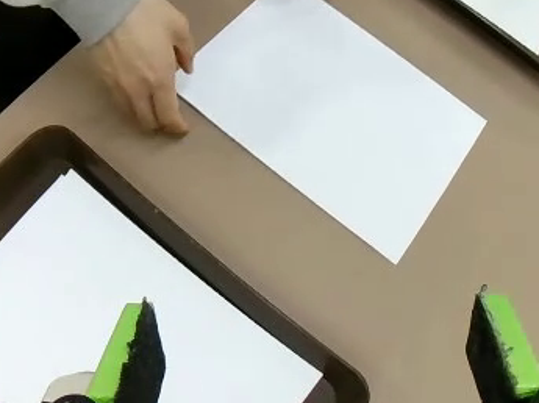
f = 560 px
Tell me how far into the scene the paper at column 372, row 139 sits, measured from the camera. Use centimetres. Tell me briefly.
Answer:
Looking through the camera, the paper at column 372, row 139 is about 58.8 cm away.
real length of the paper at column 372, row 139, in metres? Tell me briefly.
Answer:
A ruler laid along the paper at column 372, row 139 would read about 0.293 m.
